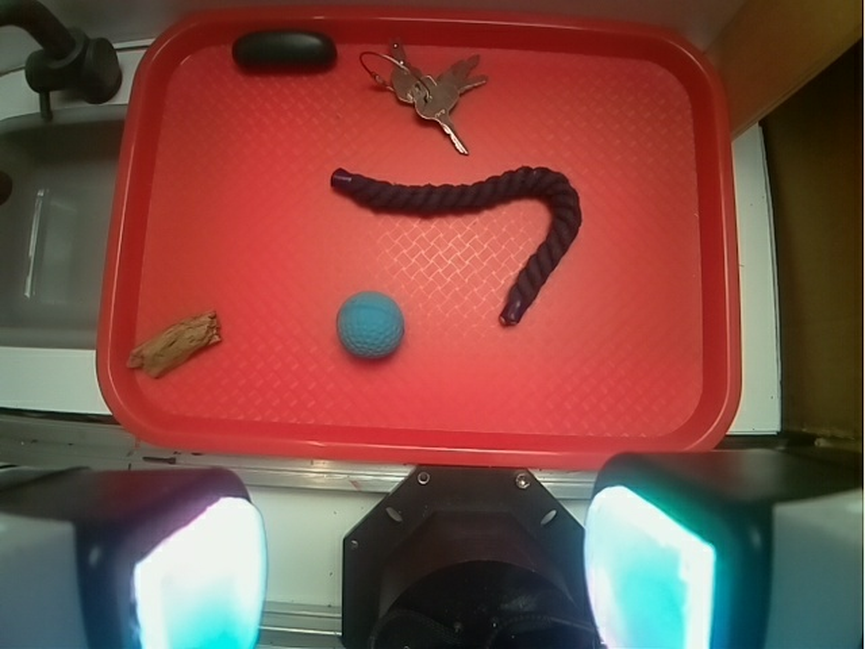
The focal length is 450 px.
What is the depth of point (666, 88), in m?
0.31
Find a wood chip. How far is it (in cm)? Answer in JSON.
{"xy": [175, 345], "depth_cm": 29.4}
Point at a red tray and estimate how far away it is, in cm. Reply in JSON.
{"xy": [677, 271], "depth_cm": 30.2}
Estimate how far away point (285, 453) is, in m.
0.28
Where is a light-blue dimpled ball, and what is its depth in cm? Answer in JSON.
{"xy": [369, 326], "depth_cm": 27.7}
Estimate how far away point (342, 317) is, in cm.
28.3
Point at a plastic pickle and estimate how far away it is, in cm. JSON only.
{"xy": [283, 52], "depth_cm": 30.8}
